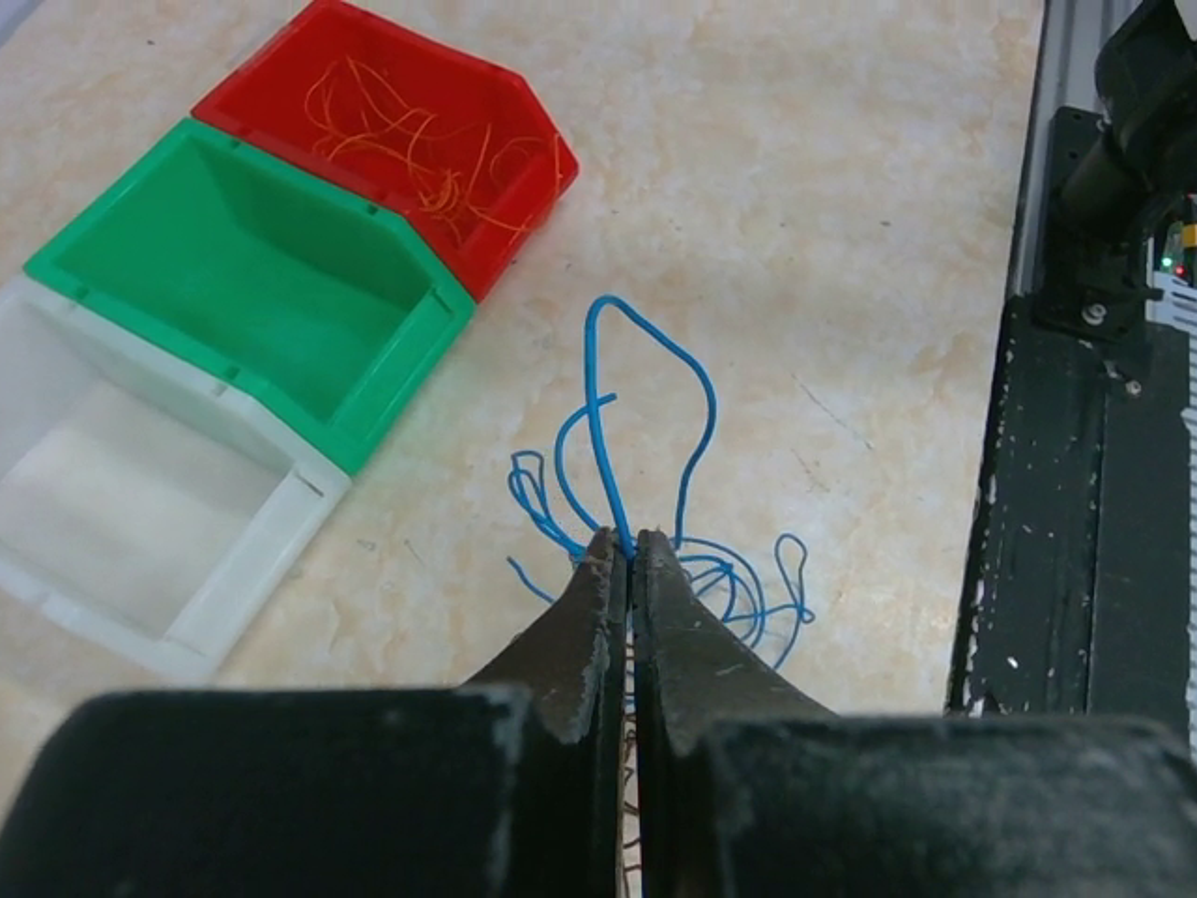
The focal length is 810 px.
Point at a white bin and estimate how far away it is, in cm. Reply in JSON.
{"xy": [60, 453], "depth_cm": 43.2}
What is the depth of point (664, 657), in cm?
8.8
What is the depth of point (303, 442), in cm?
39.0
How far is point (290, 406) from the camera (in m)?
0.384
